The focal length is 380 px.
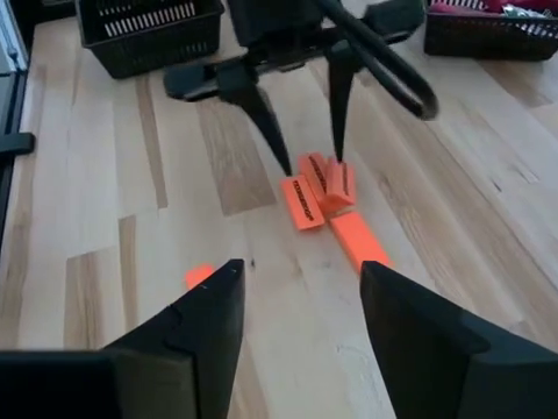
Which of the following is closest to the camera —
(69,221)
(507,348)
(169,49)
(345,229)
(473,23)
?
(507,348)

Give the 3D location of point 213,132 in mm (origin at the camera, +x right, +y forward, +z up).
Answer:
(-65, 374, 76)

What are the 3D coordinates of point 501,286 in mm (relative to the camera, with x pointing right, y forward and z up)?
(157, 270, -55)

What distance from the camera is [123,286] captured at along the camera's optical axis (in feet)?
0.919

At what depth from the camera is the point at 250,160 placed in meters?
0.350

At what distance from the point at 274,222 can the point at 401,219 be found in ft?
0.333

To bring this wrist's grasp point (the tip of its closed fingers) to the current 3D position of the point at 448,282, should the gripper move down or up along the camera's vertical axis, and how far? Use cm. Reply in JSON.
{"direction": "down", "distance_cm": 3.3}

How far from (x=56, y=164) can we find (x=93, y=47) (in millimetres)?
130

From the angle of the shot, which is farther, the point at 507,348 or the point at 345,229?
the point at 345,229

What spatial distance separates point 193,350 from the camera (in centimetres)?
6.0

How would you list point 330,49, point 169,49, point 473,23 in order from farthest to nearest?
point 169,49, point 473,23, point 330,49

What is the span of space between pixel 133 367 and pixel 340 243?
26.3 centimetres

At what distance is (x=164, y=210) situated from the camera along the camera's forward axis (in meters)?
0.320

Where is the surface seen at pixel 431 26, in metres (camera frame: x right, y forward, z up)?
(0.160, 0.400, 0.191)

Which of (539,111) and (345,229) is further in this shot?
(539,111)

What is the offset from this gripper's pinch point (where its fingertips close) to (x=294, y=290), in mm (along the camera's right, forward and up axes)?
(4, 165, -39)

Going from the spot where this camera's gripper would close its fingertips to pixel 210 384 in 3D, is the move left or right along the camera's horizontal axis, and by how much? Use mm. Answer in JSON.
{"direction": "left", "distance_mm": 20}

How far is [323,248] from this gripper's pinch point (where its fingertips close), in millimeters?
187

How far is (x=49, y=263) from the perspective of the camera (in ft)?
0.964

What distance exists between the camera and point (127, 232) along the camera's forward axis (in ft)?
1.014

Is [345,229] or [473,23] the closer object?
[345,229]

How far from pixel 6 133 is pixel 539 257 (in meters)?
0.502

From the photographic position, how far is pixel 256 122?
0.908 ft

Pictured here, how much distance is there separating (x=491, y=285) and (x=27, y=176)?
1.328 ft

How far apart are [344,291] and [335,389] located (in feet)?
0.216

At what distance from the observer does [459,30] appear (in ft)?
1.307

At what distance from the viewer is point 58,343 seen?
257mm
